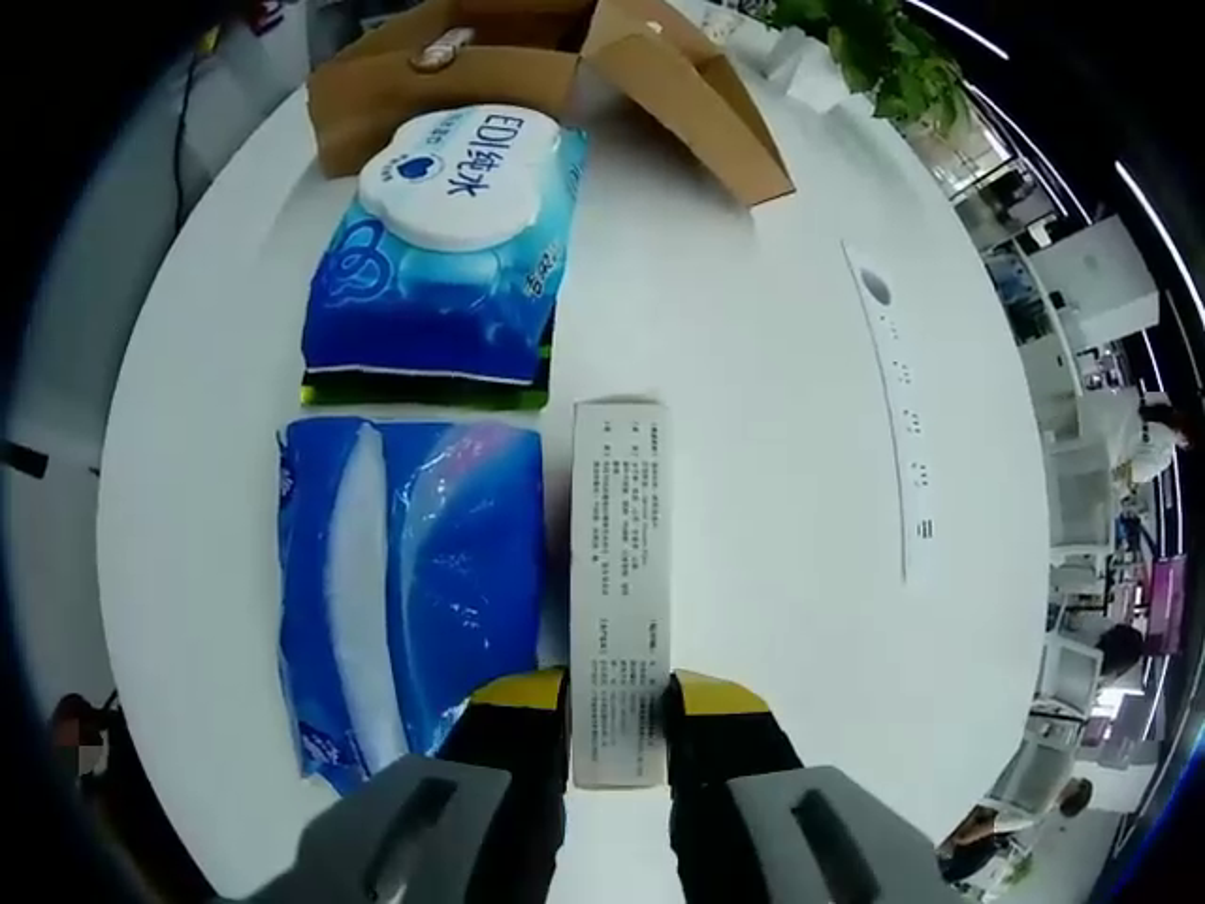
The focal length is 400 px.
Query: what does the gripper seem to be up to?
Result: it looks like it's picking up or putting down a slim white box on the table.
Query: Give me the direct distance from the slim white carton located at (618, 603) to the blue pack located at (405, 584).
Result: About 57 mm
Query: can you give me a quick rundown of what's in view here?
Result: a gripper with yellow-tipped jaws is over a white table, around a slim white box covered in small print. blue plastic packs sit to the left, with an open cardboard box behind them and a flat white strip lying off to the right. past the table there's an office-like room with people and a leafy plant.
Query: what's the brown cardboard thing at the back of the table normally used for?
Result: it's a box for holding, storing or shipping stuff.
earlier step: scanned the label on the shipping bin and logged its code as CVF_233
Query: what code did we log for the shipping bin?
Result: CVF_233
Query: The slim white carton located at (618, 603) width?
Result: About 26 mm
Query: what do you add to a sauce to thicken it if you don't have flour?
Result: cornstarch mixed with cold water
